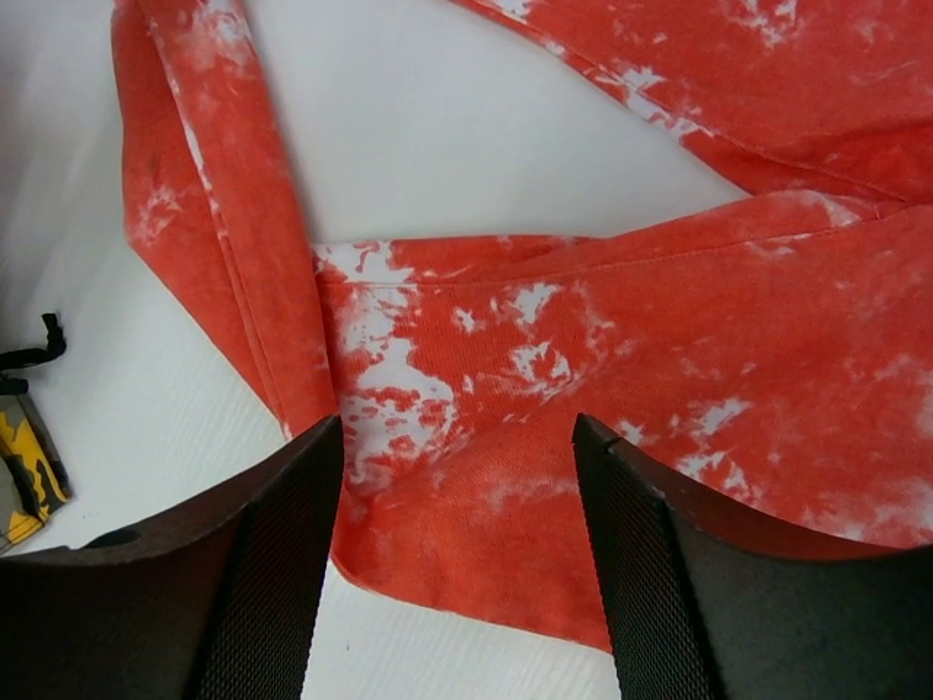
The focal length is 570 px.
The cloth near 750,336 is positioned to the gripper's right.
